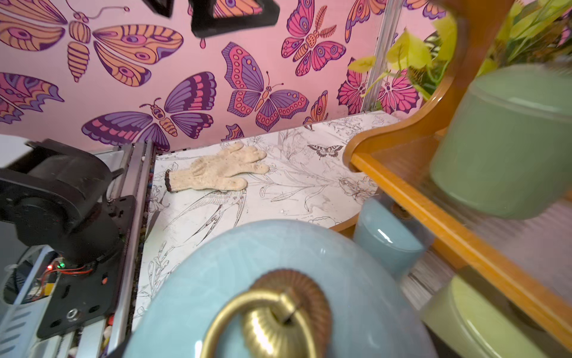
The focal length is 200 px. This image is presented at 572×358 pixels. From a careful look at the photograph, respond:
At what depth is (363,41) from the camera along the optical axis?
628 millimetres

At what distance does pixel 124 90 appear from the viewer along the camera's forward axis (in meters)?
0.466

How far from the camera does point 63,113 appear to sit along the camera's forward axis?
44.6 cm

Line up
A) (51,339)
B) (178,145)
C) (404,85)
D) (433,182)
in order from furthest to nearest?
(404,85)
(178,145)
(51,339)
(433,182)

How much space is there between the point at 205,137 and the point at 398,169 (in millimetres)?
536

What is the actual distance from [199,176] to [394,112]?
648 millimetres

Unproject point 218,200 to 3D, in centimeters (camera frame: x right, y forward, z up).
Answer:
(-11.9, 38.0, -4.3)

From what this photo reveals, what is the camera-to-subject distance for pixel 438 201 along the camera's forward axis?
16.8cm

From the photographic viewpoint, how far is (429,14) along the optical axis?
527 mm

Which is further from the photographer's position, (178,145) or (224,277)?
(178,145)

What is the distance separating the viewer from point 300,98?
2.134ft

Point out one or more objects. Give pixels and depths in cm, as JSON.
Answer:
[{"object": "knitted glove", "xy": [216, 169], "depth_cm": 42.9}]

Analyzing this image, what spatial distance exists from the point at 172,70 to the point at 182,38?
0.237ft

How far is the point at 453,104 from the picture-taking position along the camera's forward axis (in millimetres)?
225

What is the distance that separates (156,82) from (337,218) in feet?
1.640

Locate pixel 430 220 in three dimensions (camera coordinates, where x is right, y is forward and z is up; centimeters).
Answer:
(10.7, 14.4, -3.0)

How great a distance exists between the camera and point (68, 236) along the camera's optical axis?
0.772 ft

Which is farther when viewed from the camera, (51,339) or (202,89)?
(202,89)
